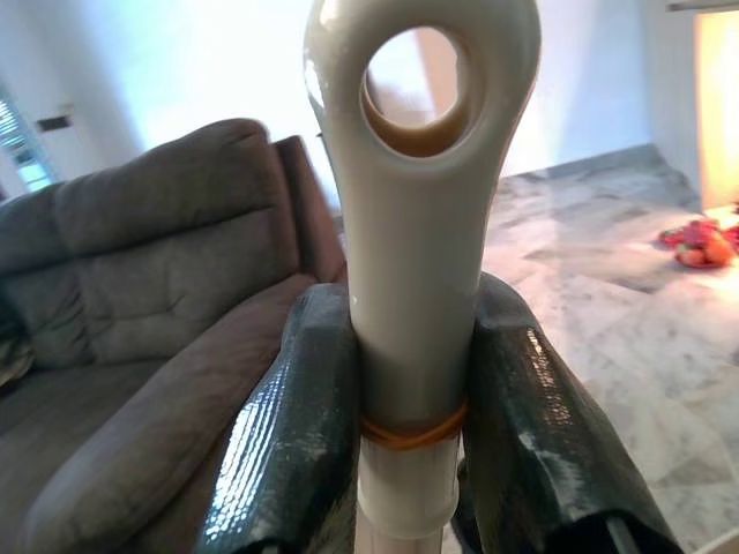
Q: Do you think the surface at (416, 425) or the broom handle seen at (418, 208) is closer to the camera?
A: broom handle seen at (418, 208)
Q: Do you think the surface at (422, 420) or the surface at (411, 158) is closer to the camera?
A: surface at (411, 158)
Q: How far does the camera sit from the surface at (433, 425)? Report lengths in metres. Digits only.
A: 0.081
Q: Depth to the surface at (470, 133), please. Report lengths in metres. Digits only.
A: 0.063
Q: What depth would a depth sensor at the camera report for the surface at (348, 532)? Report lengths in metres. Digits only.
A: 0.064
